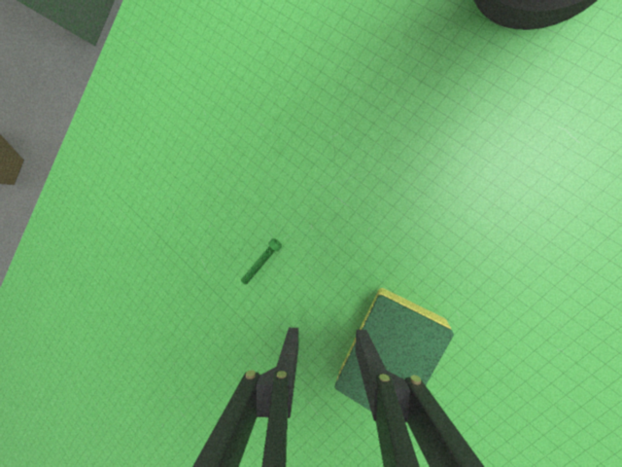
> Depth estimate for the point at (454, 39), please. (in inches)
Around 8 inches.
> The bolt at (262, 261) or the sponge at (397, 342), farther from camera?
The bolt is further away.
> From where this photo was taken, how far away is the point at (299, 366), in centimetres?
Depth: 24 centimetres.
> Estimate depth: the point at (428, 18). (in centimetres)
I'd estimate 20 centimetres.
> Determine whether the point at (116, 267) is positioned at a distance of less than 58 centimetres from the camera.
Yes
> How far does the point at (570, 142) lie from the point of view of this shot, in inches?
I'd say 7 inches.
